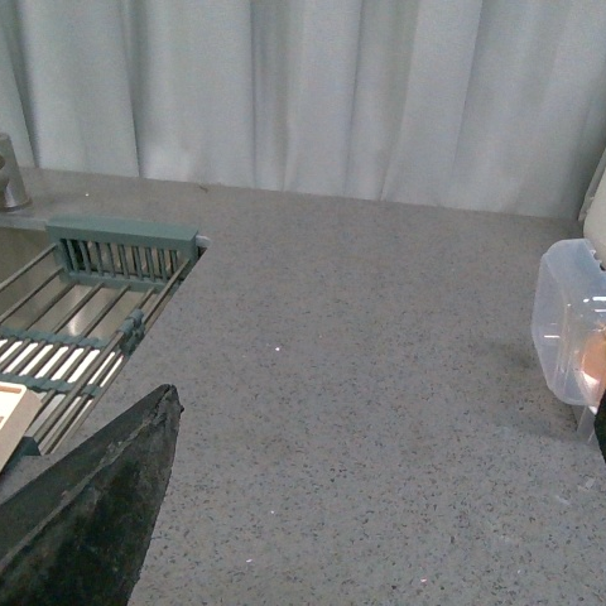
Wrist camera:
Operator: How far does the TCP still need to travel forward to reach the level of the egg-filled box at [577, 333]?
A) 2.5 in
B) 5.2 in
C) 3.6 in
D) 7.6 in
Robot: D
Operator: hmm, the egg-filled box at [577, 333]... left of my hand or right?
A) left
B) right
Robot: B
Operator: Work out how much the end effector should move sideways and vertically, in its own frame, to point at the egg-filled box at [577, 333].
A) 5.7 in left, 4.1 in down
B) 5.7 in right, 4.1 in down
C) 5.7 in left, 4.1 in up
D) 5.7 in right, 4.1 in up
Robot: B
